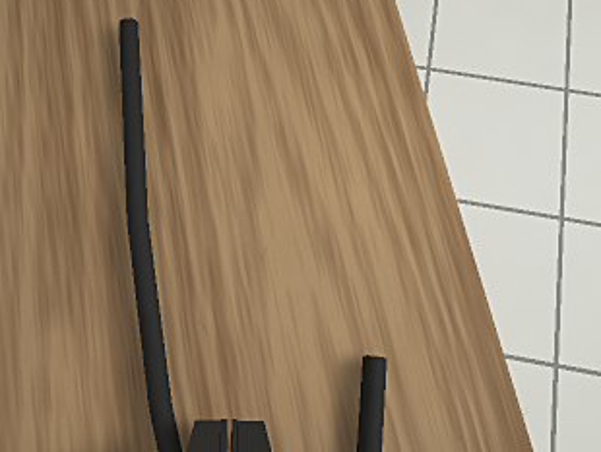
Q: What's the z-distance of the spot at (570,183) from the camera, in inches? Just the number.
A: 7.2
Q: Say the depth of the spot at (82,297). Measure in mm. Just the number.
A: 160
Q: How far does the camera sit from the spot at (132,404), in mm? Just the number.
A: 152
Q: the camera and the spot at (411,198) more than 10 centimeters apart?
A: yep
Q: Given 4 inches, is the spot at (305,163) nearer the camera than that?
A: nope
